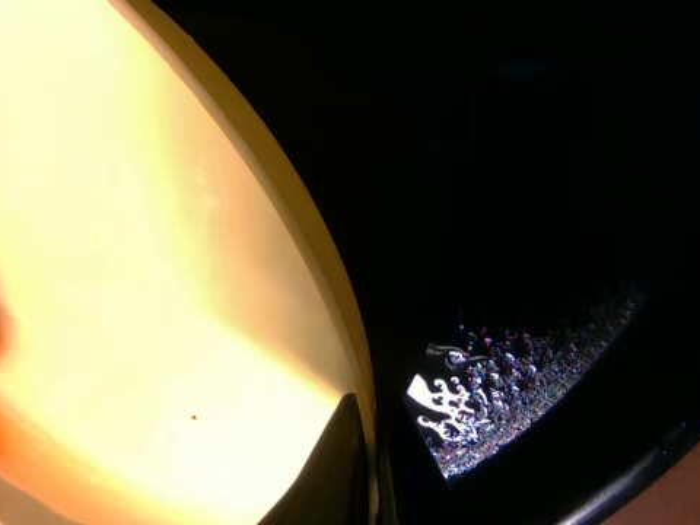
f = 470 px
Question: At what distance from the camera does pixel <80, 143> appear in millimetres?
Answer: 124

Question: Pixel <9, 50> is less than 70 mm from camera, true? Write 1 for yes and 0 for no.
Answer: 0

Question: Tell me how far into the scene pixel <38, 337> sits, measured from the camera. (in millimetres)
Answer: 156

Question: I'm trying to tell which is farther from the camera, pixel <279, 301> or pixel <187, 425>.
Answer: pixel <187, 425>

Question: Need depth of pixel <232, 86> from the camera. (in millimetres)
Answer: 113

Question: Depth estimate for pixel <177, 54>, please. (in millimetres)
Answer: 109

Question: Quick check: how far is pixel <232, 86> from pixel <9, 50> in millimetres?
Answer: 58

